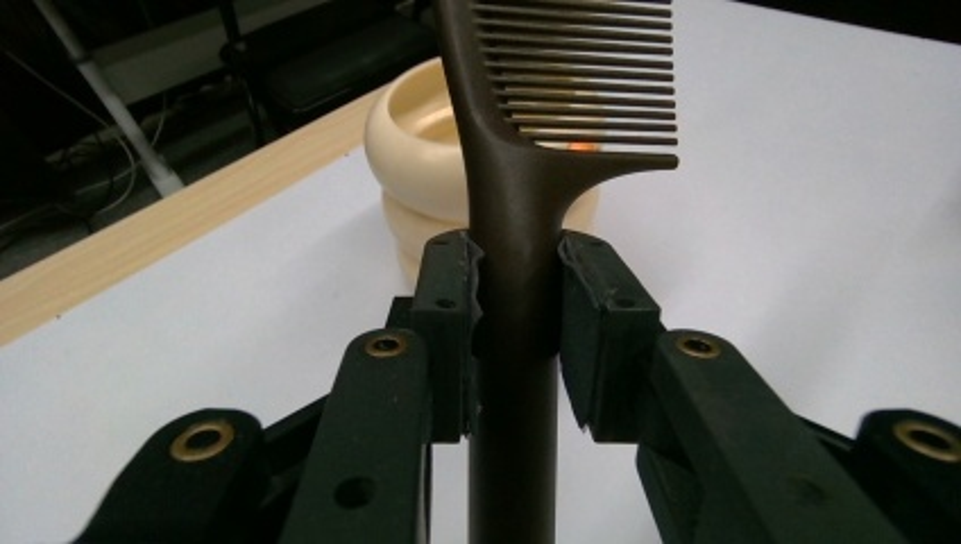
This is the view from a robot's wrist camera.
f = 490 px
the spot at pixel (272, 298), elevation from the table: 0 mm
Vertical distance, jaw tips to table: 114 mm
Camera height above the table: 198 mm
